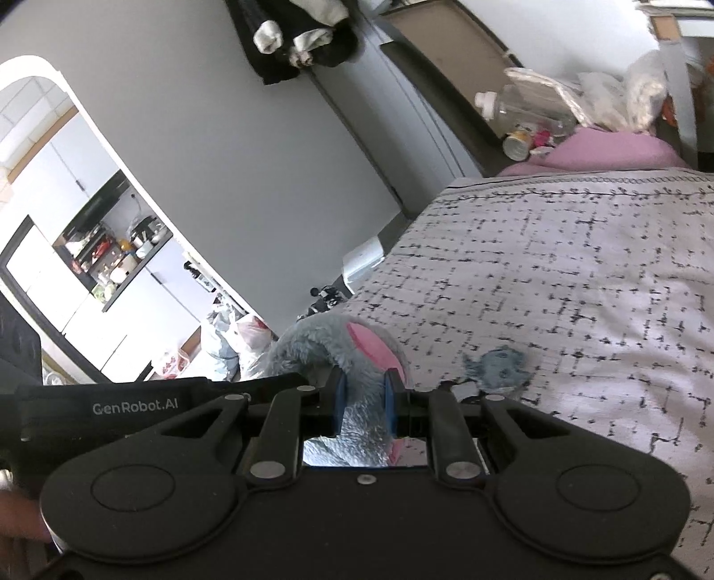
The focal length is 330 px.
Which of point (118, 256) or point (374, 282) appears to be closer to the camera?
point (374, 282)

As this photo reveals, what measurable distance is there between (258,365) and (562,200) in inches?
53.47

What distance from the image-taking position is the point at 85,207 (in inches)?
70.35

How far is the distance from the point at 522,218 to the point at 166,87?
4.544 feet

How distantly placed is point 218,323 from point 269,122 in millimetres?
971

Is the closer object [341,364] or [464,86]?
[341,364]

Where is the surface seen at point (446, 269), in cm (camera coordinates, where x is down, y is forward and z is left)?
(-3.6, 47.7, -11.6)

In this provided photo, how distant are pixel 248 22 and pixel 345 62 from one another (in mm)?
452

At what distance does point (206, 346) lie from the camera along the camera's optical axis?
5.095 ft

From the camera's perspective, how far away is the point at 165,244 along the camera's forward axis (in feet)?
6.933

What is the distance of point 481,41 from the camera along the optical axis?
71.5 cm

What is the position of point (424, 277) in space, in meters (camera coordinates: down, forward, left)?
(-0.025, 0.497, -0.087)

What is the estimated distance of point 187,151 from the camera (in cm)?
111.7

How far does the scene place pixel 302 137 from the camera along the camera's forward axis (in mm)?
1387

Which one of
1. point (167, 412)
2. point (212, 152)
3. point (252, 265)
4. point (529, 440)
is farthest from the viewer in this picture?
point (252, 265)

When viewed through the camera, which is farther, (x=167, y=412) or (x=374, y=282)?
(x=374, y=282)

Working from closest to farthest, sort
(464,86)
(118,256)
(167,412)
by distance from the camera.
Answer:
(167,412)
(464,86)
(118,256)

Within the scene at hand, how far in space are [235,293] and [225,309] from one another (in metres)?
0.265

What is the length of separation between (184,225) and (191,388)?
4.254 feet

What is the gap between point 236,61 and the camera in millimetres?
1113

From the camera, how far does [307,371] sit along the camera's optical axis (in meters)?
0.151

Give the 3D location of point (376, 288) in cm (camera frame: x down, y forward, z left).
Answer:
(-0.9, 54.9, -1.7)

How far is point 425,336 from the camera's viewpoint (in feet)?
1.378
